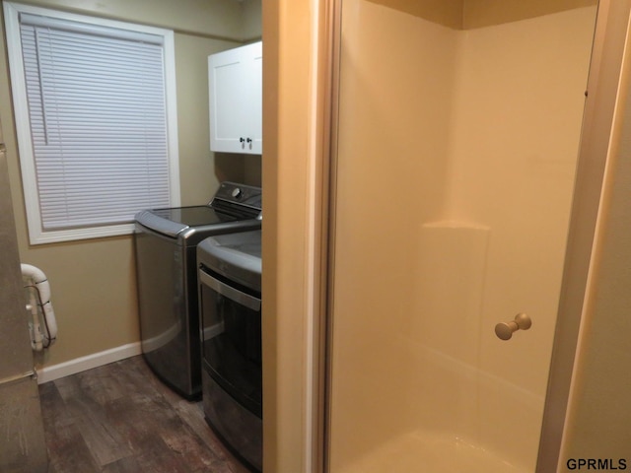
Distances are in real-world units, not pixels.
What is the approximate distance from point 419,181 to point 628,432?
1.24m

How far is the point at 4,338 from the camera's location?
1605 mm

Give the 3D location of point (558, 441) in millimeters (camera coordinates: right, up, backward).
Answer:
(496, -419, -854)

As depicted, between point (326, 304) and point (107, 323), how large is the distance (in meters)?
1.97

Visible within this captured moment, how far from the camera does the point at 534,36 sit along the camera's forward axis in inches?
63.9

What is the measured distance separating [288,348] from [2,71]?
2136 millimetres

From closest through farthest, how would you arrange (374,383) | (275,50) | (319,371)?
(275,50), (319,371), (374,383)

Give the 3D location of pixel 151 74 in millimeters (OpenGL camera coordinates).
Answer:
(-1059, 1046, -2701)

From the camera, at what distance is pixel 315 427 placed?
147cm

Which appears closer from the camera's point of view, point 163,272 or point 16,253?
point 16,253

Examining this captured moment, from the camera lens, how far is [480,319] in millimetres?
1855

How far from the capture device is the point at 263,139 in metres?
1.31

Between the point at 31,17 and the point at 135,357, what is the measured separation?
212cm

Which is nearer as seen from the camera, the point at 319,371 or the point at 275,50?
the point at 275,50

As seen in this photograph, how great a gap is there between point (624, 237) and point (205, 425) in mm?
2138

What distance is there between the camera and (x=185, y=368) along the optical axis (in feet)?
7.75

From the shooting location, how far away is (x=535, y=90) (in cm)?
165

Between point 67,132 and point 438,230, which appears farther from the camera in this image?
point 67,132

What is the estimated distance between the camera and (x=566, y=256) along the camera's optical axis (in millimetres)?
809

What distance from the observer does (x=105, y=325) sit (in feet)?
8.98

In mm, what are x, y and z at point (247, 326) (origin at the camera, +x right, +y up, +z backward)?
(-299, -399, -1851)

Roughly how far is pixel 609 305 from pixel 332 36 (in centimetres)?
101

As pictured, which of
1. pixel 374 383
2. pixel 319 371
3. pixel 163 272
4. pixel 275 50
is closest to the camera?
pixel 275 50
